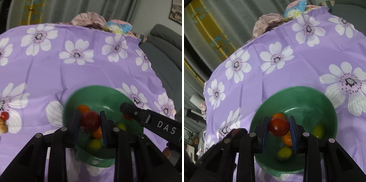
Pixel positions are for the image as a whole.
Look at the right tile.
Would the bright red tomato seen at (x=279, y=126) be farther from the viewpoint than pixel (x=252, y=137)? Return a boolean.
True
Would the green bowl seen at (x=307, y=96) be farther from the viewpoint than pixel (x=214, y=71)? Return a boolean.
False
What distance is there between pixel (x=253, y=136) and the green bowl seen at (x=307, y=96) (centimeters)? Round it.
18 centimeters
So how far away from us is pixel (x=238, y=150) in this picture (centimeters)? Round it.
6 centimeters
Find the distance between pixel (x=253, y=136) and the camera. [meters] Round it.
0.07 meters
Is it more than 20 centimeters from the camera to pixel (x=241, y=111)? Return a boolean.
True
